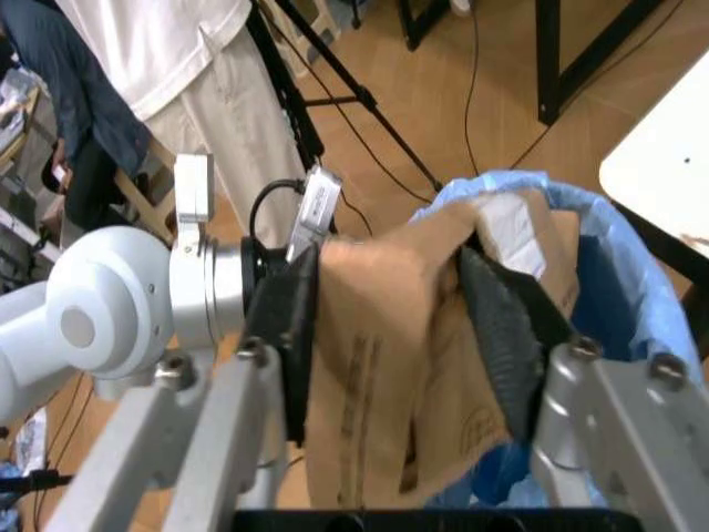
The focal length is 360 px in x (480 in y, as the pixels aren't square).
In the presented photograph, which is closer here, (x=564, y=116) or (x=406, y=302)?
(x=406, y=302)

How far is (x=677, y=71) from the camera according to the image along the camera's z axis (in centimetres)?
122.4

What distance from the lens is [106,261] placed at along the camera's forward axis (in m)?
0.280

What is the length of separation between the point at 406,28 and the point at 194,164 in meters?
1.913

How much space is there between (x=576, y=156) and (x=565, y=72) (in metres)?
0.275

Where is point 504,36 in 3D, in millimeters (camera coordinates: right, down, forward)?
(732, -827, 1705)

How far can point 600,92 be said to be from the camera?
1329 mm

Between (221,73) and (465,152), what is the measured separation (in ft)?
3.593

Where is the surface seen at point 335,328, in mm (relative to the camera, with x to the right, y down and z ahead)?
(-6, 17, 128)

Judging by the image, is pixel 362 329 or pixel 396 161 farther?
pixel 396 161

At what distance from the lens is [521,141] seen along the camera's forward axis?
1390 mm

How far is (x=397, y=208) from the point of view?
152.0 centimetres

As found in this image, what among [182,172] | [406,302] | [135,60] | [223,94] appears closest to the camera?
[406,302]

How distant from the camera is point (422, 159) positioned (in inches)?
62.17

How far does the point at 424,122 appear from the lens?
1.684m

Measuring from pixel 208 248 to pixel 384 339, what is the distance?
0.232 m

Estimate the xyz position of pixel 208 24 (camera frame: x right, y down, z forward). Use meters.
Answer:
(-0.255, -0.323, 0.634)

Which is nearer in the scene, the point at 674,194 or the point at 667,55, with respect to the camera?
the point at 674,194

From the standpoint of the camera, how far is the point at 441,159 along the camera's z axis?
1.533 metres

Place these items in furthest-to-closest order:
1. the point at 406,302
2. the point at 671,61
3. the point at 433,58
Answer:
the point at 433,58 → the point at 671,61 → the point at 406,302

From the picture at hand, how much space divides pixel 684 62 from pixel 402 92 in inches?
43.09

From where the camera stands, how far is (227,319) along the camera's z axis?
316mm

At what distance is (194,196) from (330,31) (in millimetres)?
2420
